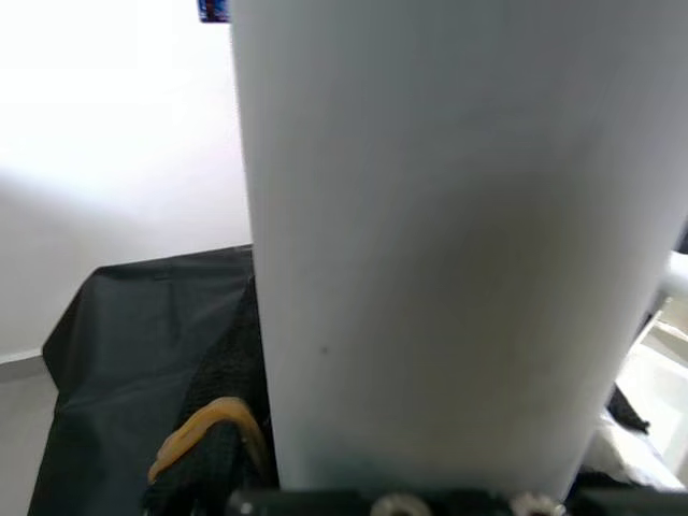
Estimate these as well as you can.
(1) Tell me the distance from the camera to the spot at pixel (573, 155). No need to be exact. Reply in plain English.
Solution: Relative to the camera, the spot at pixel (573, 155) sits at a depth of 5 cm.
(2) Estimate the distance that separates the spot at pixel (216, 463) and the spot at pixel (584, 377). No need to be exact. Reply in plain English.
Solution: The spot at pixel (584, 377) lies at a distance from the spot at pixel (216, 463) of about 6 cm.
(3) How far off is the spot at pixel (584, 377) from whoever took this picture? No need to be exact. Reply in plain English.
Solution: The estimated depth of the spot at pixel (584, 377) from the camera is 6 cm.
